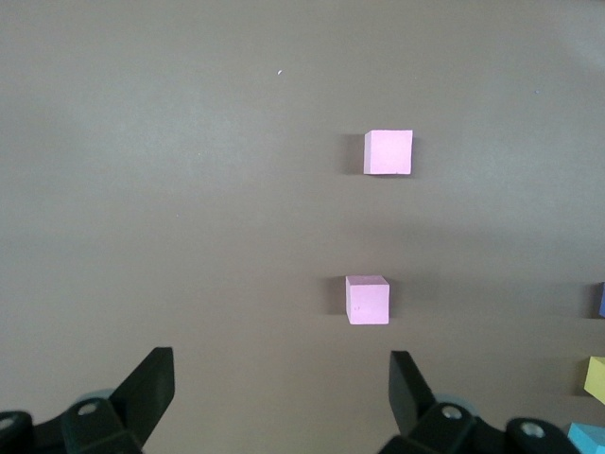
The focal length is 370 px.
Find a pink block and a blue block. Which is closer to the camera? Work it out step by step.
Pink block: at (366, 290), depth ≈ 56.0 cm
Blue block: at (587, 437), depth ≈ 62.5 cm
Compare the depths: 56.0 < 62.5
Closer to the camera: pink block
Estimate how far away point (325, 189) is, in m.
0.598
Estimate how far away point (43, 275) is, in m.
0.617
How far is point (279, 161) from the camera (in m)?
0.591
